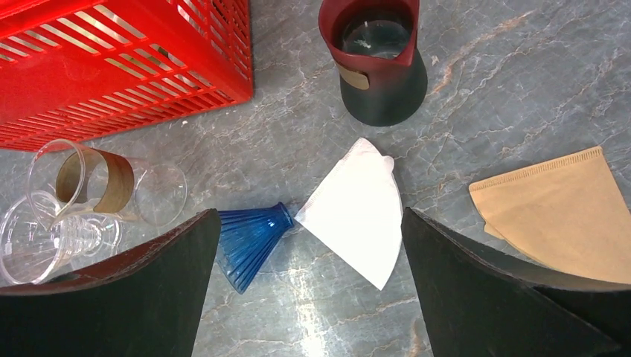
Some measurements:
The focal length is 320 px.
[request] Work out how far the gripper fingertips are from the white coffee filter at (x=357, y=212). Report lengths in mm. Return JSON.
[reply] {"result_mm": 188}
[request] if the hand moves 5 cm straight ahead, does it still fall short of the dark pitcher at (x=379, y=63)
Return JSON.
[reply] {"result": true}
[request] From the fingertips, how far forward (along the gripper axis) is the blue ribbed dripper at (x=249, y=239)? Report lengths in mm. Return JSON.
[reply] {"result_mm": 72}
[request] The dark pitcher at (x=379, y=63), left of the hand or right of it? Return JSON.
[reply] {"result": "right"}
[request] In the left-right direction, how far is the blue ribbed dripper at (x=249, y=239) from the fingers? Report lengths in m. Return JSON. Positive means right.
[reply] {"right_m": -0.060}
